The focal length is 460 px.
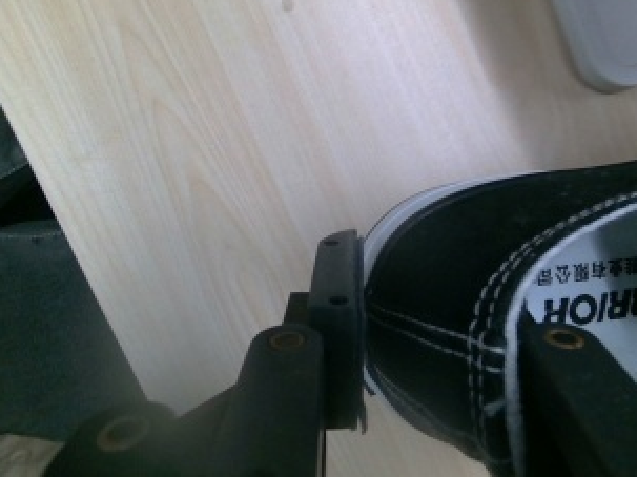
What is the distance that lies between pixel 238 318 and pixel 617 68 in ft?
0.760

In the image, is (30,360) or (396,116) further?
(30,360)

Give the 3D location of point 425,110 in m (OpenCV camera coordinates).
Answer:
(0.055, -0.065, 0.230)

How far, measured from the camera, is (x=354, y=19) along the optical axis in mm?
228

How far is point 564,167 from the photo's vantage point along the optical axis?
9.01 inches

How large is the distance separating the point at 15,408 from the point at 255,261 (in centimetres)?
25.1

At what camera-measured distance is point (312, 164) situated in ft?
0.766

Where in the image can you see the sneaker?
(459, 274)

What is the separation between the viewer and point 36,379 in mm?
352

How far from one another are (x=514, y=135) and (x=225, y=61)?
0.151 m

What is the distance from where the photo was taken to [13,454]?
0.346 meters

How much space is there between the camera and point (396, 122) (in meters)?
0.230

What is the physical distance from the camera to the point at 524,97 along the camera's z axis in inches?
8.94

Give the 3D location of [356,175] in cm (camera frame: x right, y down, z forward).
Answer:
(2.0, -3.2, 23.3)

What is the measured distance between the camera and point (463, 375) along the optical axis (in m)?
0.075

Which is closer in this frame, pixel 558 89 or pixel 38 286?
pixel 558 89
